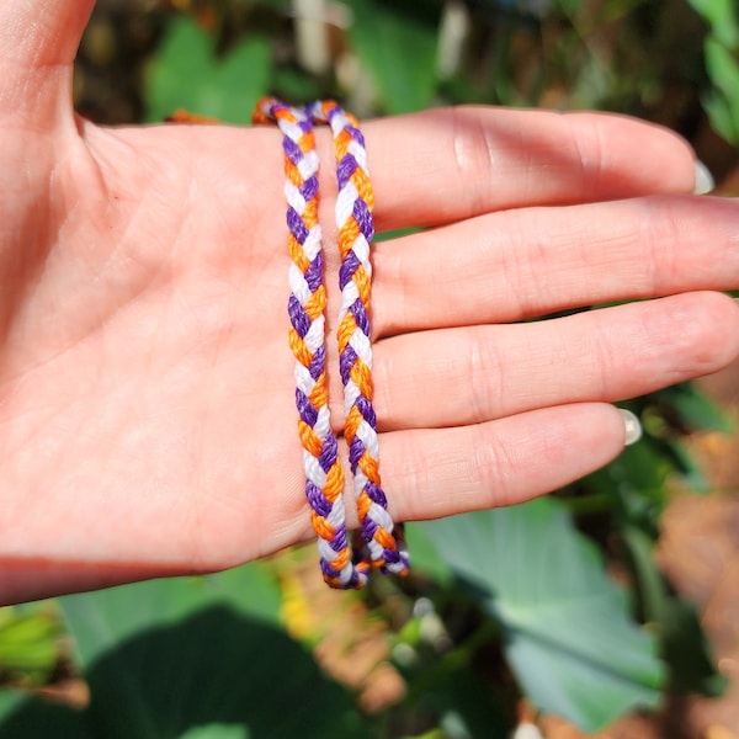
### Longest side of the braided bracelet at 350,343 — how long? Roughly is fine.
In the real world, the longest dimension of the braided bracelet at 350,343 is about 9 centimetres.

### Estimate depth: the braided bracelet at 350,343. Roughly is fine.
Seen from the camera, the braided bracelet at 350,343 lies at a depth of 21 centimetres.

